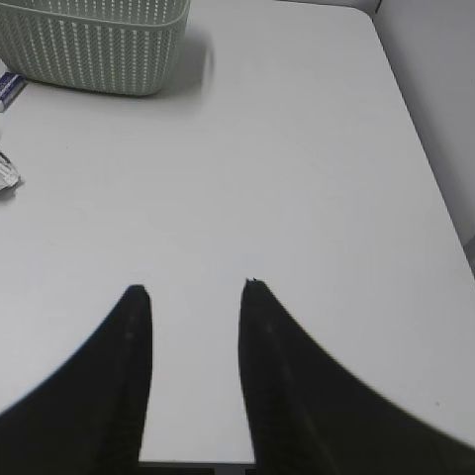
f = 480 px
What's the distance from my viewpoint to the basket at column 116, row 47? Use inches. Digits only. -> 18.0
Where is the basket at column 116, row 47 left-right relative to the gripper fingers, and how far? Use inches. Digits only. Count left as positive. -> 2.7
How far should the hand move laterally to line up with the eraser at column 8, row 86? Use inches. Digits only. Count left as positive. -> 7.2
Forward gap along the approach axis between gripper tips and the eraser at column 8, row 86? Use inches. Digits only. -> 16.1
